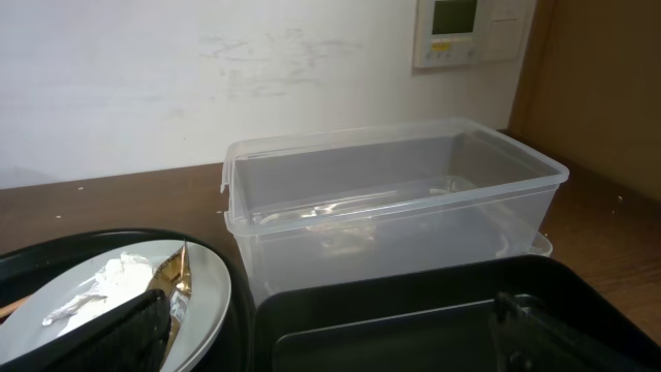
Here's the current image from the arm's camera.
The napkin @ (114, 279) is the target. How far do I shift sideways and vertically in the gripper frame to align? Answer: The gripper should go 0.221 meters to the left and 0.160 meters down.
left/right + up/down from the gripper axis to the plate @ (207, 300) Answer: The alignment correction needed for the plate @ (207, 300) in the gripper's own frame is 0.112 meters to the left and 0.153 meters down.
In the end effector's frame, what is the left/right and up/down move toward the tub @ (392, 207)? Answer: In the gripper frame, pointing the fingers straight at the tub @ (392, 207) calls for a shift of 0.053 meters to the right and 0.061 meters down.
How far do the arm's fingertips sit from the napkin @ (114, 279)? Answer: Around 0.337 meters, I'd say.
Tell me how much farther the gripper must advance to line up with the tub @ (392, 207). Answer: 0.174 meters or so.
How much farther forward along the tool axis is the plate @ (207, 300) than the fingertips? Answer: I'd say 0.163 meters.
